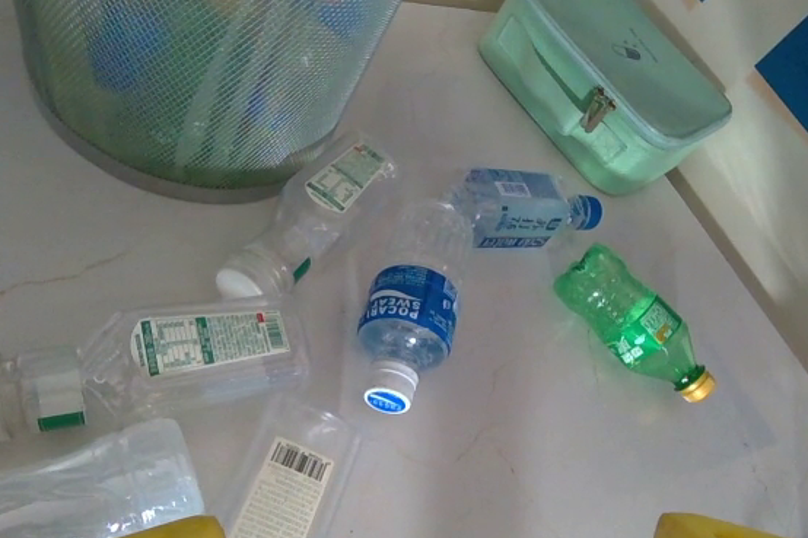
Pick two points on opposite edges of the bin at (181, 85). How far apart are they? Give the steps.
True size ≈ 19.9 cm
Opposite edges: (35, 89), (353, 89)
Size in the image = 353 − 35 = 318 px
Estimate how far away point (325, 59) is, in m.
0.337
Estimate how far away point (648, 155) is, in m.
0.593
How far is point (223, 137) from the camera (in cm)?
35.5
